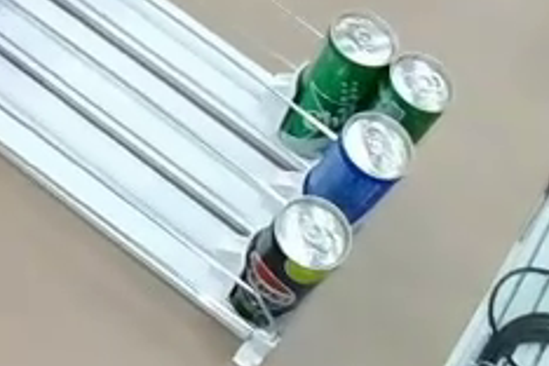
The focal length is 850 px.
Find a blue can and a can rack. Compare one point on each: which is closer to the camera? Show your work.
Blue can: at (360, 167), depth: about 54.2 cm
Can rack: at (78, 73), depth: about 67.0 cm
Comparison: 54.2 < 67.0
Answer: blue can
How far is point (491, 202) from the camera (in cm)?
75.0
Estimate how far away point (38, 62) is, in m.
0.663
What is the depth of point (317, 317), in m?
0.656
